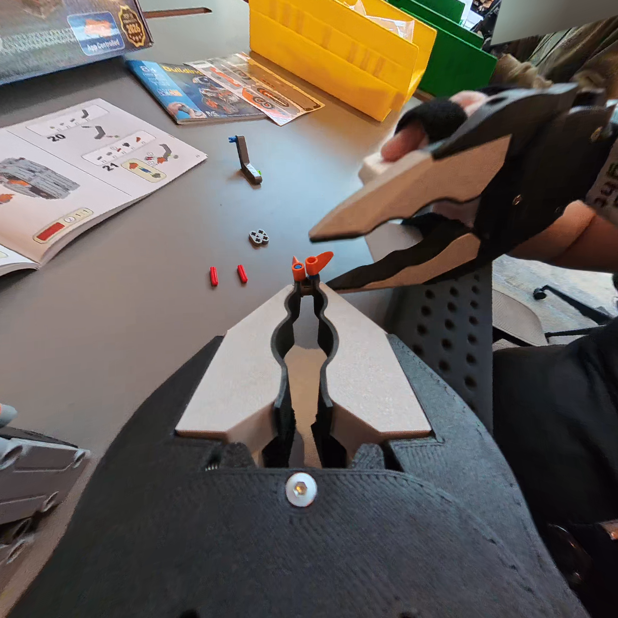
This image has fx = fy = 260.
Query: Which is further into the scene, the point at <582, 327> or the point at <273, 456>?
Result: the point at <582, 327>
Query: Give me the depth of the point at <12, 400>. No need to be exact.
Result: 0.13 metres
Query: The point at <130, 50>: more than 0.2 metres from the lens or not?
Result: yes
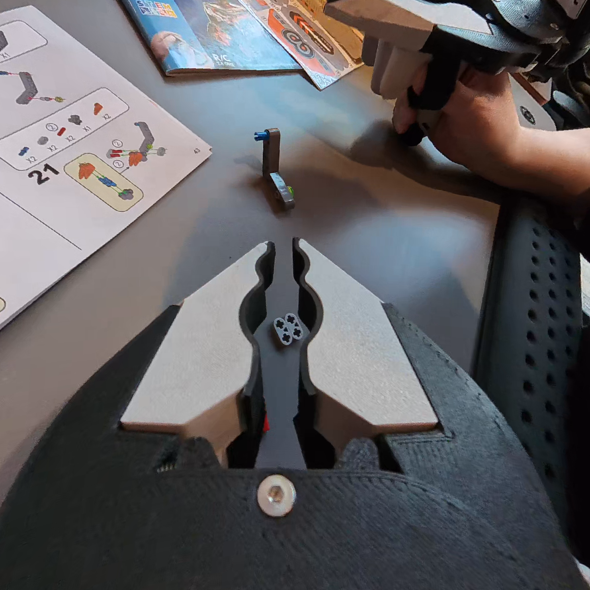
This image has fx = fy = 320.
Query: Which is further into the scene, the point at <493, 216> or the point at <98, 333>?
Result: the point at <493, 216>
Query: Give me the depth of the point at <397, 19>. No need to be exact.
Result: 0.18 metres
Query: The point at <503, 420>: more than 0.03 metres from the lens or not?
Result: yes
